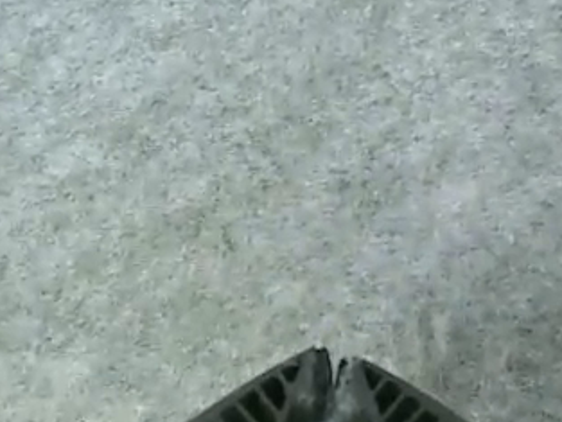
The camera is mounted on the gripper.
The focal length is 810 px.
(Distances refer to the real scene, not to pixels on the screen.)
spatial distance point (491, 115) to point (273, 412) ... 5 in
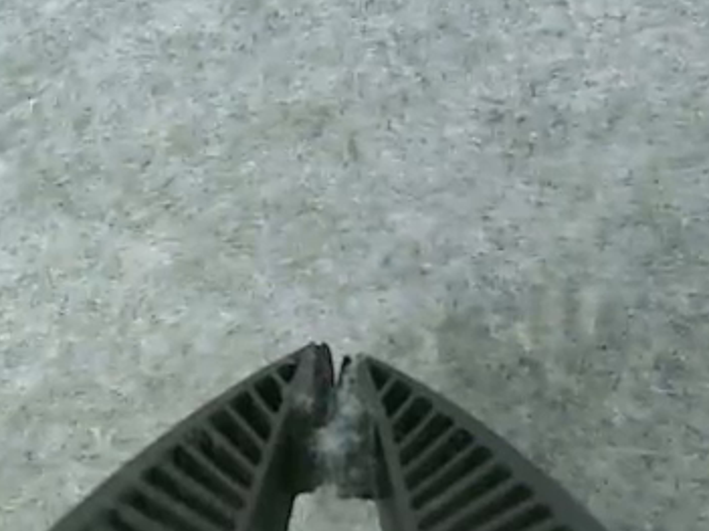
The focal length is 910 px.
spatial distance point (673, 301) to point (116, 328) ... 5 in
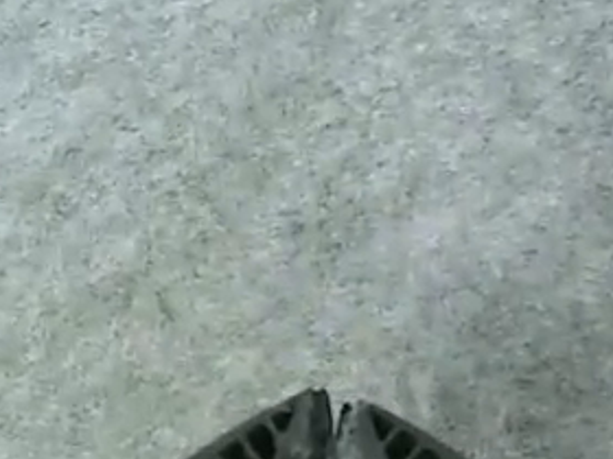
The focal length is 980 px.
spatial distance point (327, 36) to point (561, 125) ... 3 in
